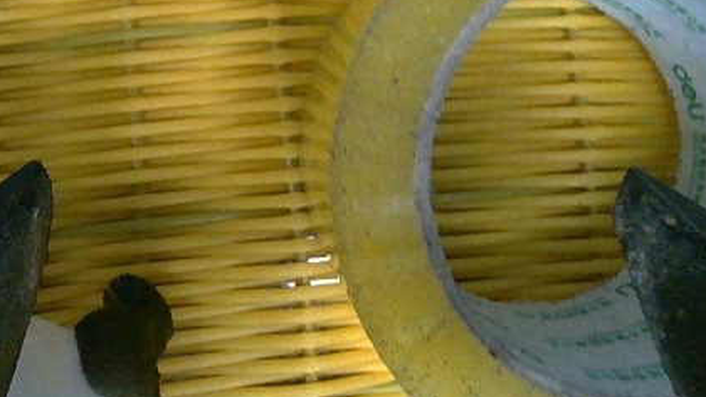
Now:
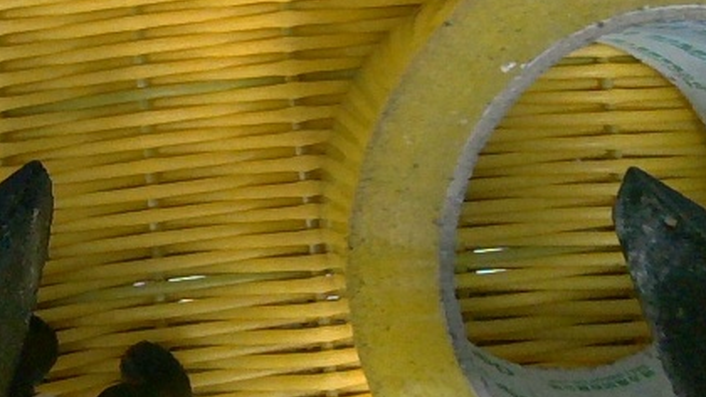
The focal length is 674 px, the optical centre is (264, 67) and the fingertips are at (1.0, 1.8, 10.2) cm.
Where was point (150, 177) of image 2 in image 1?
[135, 115]
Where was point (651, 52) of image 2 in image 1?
[614, 1]
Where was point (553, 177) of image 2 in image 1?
[521, 122]
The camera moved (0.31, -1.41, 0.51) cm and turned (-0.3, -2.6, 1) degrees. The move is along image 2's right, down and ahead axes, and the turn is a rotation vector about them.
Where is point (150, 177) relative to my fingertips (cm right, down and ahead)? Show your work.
Match in image 1: (135, 115)
Lens distortion: small
With the camera's turn undone = (135, 115) rotated by (0.3, 2.6, -1) degrees = (167, 113)
Disparity in y = 113 - 177 = -64 px
Pixels from centre = 113 - 67 = 46 px
Depth = (focal length × move down - pixels from centre × move ahead) / disparity = (674 × (-1.41) - 46 × 0.51) / (-64) = (-950.34 - 23.46) / (-64) = -973.8 / (-64) = 15.2 cm
Right of the camera = (x - centre x) × depth / focal length = (150 - 264) × 15.2 / 674 = -2.6 cm
Down from the camera = (y - centre y) × depth / focal length = (177 - 67) × 15.2 / 674 = 2.5 cm
From the fingertips = (right, down, depth) - fingertips = (-2.6, 2.5, 15.2) - (1.0, 1.8, 10.2) = (-3.6, 0.7, 5.0) cm
Between the fingers? no
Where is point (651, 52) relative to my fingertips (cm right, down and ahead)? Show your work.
Match in image 1: (614, 1)
Lens distortion: small
With the camera's turn undone = (614, 1) rotated by (0.3, 2.6, -1) degrees = (653, -11)
Disparity in y = -11 - 52 = -63 px
Pixels from centre = -11 - 67 = -78 px
Depth = (focal length × move down - pixels from centre × move ahead) / disparity = (674 × (-1.41) - (-78) × 0.51) / (-63) = (-950.34 - (-39.78)) / (-63) = -910.56 / (-63) = 14.5 cm
Right of the camera = (x - centre x) × depth / focal length = (651 - 264) × 14.5 / 674 = 8.3 cm
Down from the camera = (y - centre y) × depth / focal length = (52 - 67) × 14.5 / 674 = -0.3 cm
From the fingertips = (right, down, depth) - fingertips = (8.3, -0.3, 14.5) - (1.0, 1.8, 10.2) = (7.3, -2.1, 4.3) cm
Between the fingers? no
